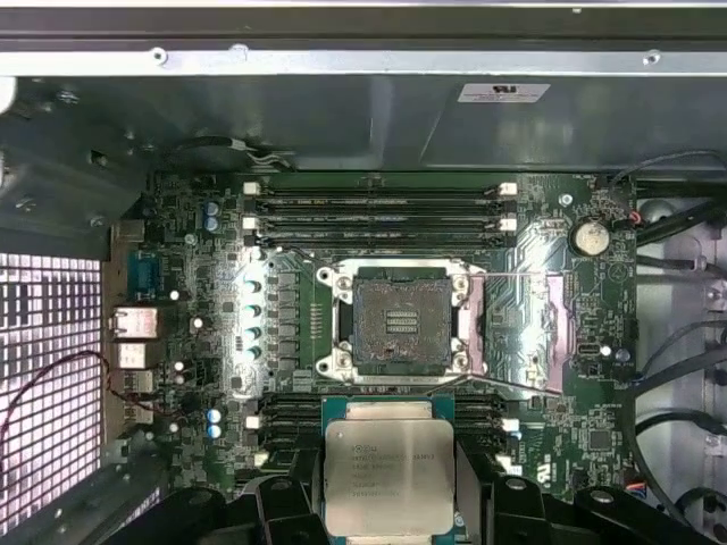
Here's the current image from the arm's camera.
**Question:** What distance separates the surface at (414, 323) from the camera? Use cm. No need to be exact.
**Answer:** 27 cm.

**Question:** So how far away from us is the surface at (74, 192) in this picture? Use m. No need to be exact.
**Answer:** 0.18 m.

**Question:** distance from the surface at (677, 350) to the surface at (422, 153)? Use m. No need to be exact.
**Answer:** 0.21 m.

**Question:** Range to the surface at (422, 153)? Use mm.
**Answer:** 242 mm.

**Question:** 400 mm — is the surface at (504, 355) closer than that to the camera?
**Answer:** Yes.

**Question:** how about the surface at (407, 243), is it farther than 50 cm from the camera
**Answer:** No.

